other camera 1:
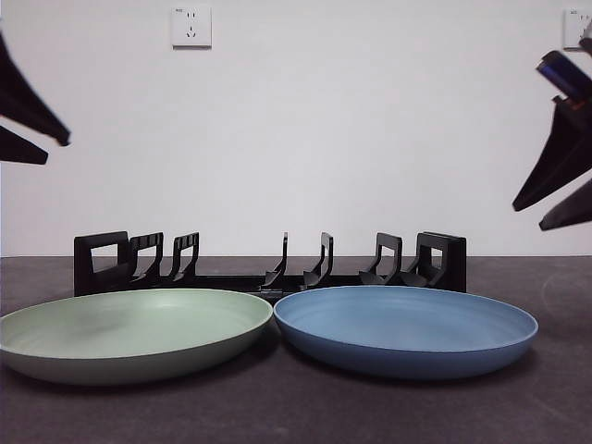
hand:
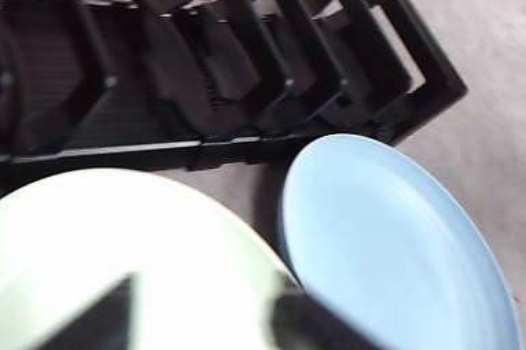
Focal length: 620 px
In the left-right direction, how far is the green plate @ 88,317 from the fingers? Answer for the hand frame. 2.1 cm to the left
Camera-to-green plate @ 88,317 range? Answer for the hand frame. 10.8 cm
